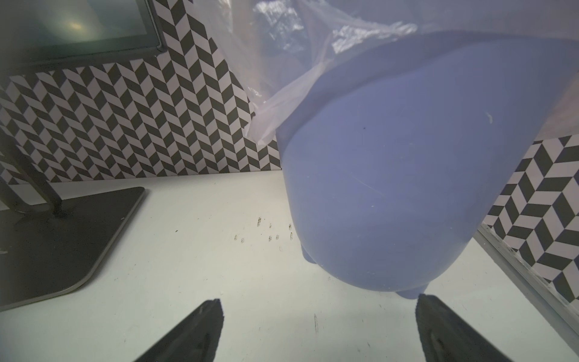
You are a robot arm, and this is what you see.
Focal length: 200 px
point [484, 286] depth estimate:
0.227 meters
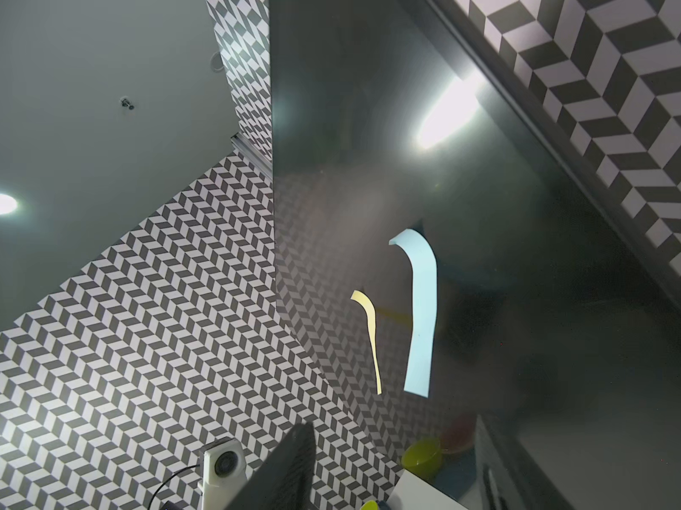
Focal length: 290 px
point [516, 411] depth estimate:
0.131 meters
